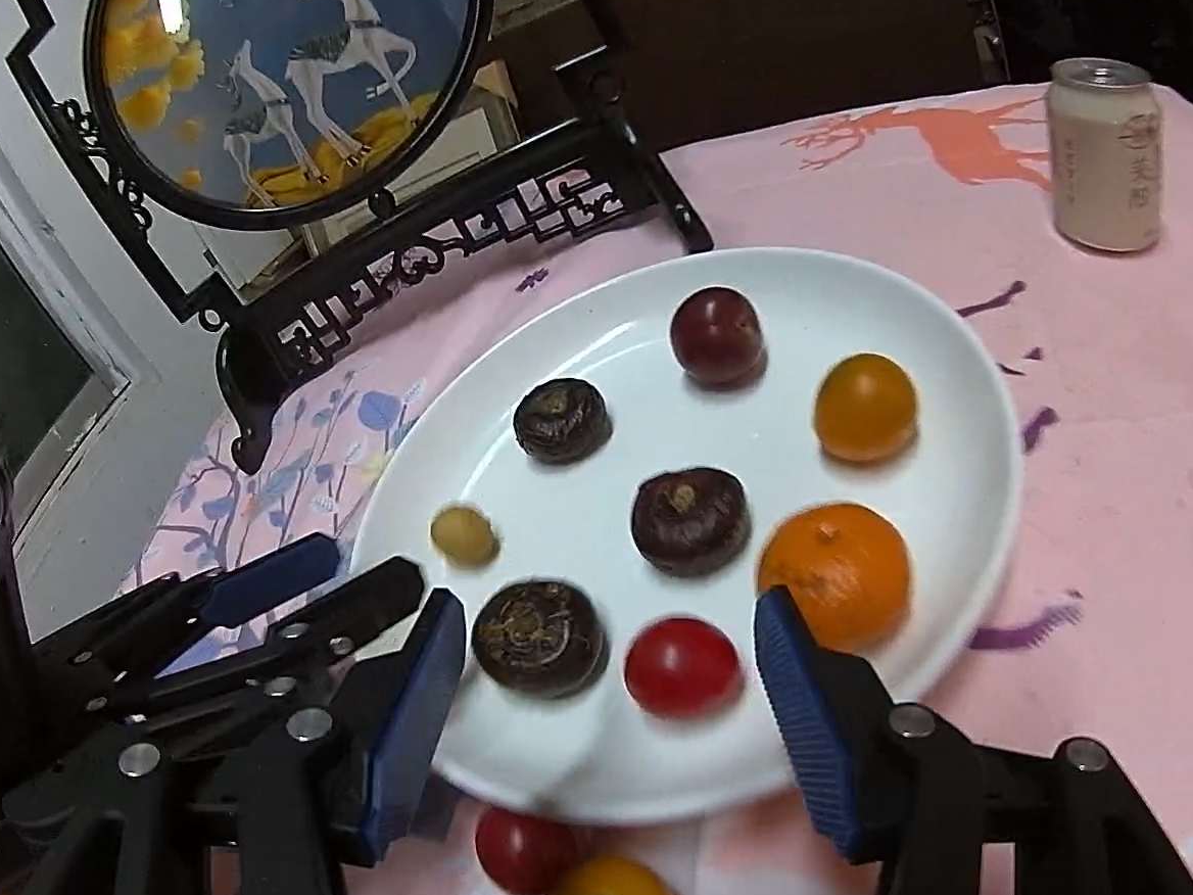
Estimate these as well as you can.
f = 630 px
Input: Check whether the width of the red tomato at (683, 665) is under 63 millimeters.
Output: Yep
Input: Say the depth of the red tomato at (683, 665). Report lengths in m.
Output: Around 0.162 meters.
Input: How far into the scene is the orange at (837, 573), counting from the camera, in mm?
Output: I'd estimate 155 millimeters.
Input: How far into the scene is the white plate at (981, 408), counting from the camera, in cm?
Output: 18.5 centimeters or so.
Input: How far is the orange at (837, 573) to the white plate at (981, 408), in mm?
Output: About 84 millimeters apart.
